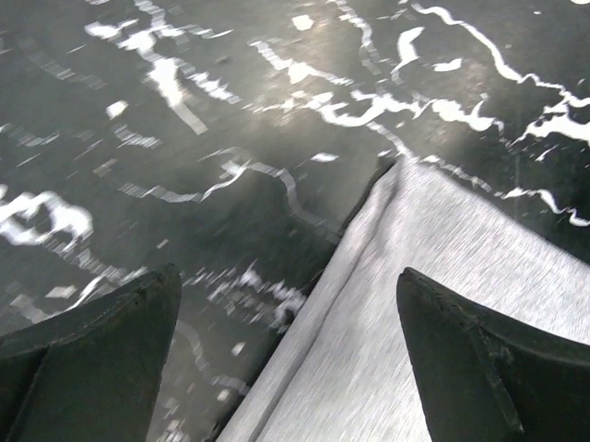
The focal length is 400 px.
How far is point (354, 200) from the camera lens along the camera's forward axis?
0.187m

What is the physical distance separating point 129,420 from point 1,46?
16.5 cm

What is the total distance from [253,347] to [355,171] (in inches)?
3.91

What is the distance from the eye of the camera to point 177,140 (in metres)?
0.179

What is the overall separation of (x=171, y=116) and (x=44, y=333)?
0.389 ft

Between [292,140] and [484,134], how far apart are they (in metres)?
0.089

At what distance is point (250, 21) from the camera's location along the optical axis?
0.565ft

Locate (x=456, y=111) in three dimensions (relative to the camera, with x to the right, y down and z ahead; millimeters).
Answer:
(74, -50, 183)

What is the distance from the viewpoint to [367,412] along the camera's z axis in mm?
202

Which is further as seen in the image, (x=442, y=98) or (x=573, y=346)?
(x=442, y=98)

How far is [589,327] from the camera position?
0.191 meters

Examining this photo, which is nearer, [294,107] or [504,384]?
[504,384]

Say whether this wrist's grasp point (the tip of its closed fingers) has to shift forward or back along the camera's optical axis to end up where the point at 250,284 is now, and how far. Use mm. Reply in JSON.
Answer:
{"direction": "forward", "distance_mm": 43}

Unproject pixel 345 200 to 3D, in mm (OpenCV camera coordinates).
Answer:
(24, -10, 187)

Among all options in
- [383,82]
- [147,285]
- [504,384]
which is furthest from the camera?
[383,82]

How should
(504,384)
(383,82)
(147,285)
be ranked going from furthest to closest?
1. (383,82)
2. (147,285)
3. (504,384)

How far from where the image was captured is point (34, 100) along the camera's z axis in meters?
0.173

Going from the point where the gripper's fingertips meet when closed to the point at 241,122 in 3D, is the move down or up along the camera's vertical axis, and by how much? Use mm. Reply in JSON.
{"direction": "up", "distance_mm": 63}

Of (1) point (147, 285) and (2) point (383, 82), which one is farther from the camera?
(2) point (383, 82)

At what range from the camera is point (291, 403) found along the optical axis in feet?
0.661

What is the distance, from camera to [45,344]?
0.074 meters

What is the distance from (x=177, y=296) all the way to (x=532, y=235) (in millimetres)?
163

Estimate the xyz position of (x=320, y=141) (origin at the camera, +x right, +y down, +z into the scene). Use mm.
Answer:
(12, -36, 182)

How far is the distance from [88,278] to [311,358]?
114 mm

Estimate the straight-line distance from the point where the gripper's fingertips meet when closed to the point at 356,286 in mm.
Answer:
55

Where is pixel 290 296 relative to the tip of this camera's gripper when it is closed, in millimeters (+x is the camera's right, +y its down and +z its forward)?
(1, 18, 45)

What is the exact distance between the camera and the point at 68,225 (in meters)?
0.183
